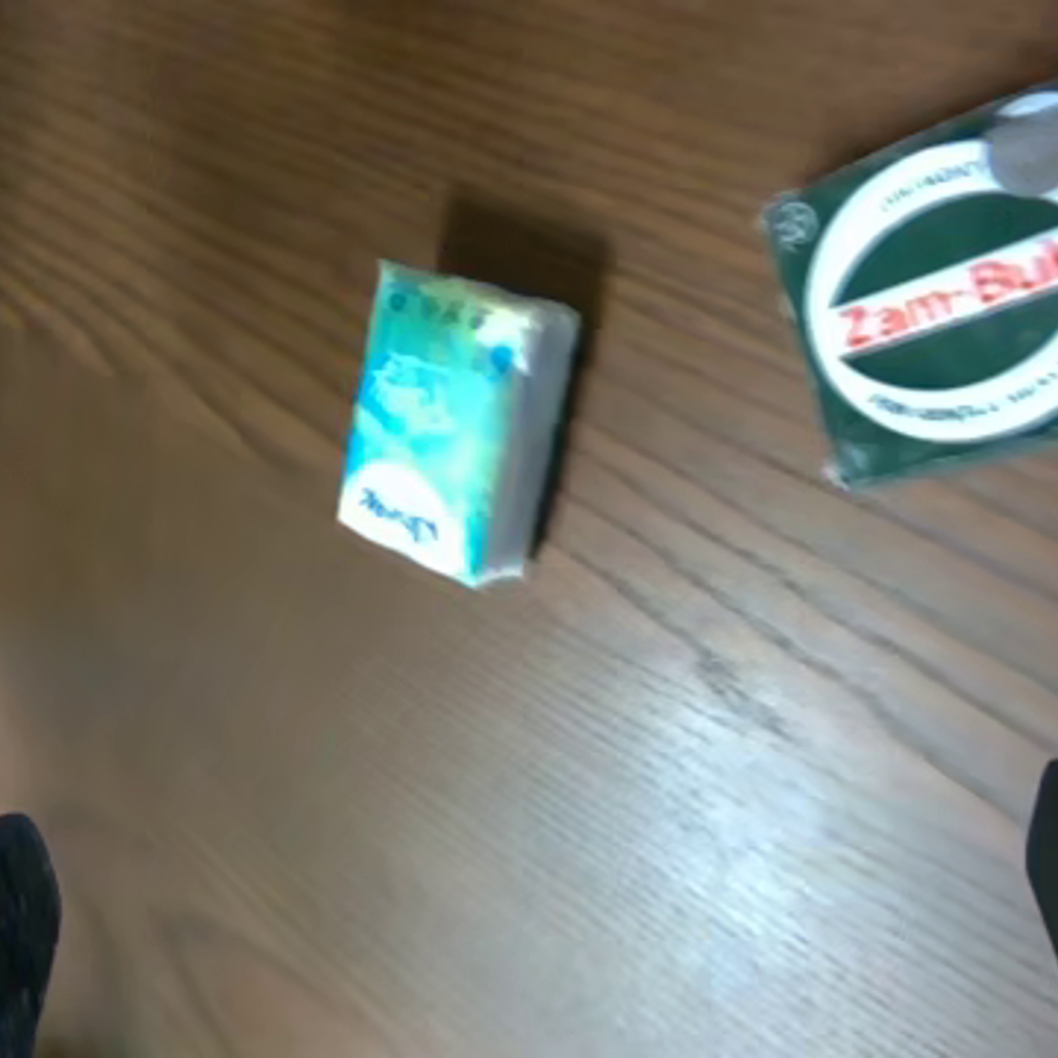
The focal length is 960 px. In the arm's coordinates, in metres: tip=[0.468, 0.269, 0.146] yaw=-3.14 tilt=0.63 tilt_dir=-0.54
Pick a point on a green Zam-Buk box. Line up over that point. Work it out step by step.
Green Zam-Buk box: at (971, 283)
Spot straight below the gripper: (863, 610)
Error right in the image ≈ 0.022 m
Error up in the image ≈ 0.070 m
Image right, in the arm's axes = (cos(yaw), sin(yaw)) = (cos(-3.14), sin(-3.14)) = (-1.000, -0.002)
Image up, in the arm's axes = (-sin(yaw), cos(yaw)) = (0.002, -1.000)
Move = error right · image right + error up · image up = 0.022 · (-1.000, -0.002) + 0.070 · (0.002, -1.000) = (-0.022, -0.070) m
New position = tip + move = (0.468, 0.269) + (-0.022, -0.070) = (0.446, 0.199) m
Length of the move = √((-0.022)² + (-0.070)²) = 0.073 m
Lined up before moving (within 0.02 m)? 0.073 ≥ 0.02, so no
